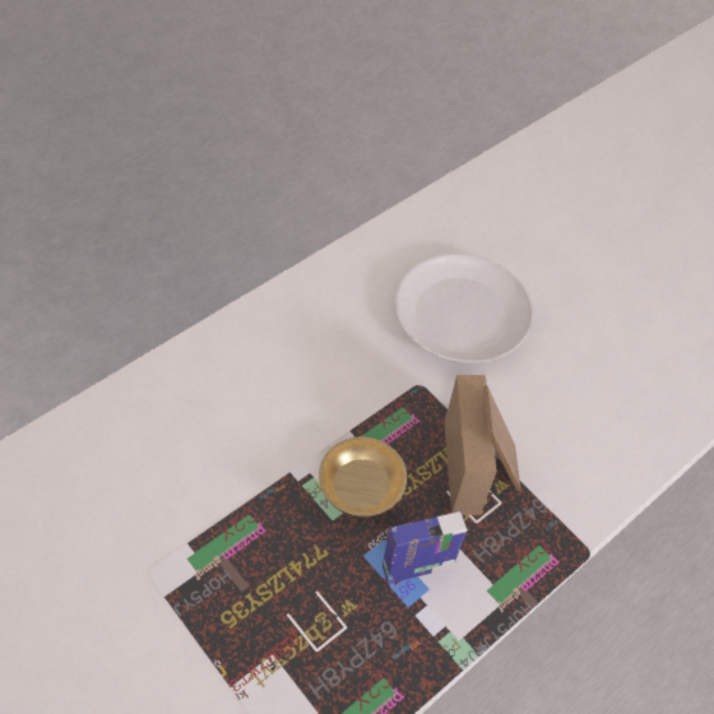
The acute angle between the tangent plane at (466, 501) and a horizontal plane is 90°.
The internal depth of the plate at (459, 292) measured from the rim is 18 mm.
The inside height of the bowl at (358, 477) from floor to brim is 21 mm.
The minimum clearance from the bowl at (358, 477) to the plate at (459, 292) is 141 mm.
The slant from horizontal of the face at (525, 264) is 0°.
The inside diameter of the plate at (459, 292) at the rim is 167 mm.
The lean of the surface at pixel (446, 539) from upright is 1°.
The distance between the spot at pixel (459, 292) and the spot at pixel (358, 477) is 300 mm.
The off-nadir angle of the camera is 35°.
